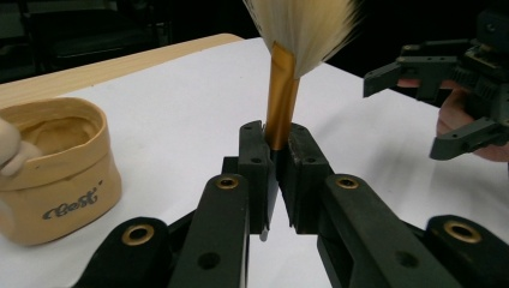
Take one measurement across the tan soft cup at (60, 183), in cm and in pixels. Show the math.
Actual span ≈ 10.1 cm
Edges: (60, 99), (60, 237)
Span in the image = 237 - 99 = 138 px
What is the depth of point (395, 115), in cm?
42.5
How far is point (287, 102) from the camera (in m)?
0.09
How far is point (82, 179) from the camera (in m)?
0.17
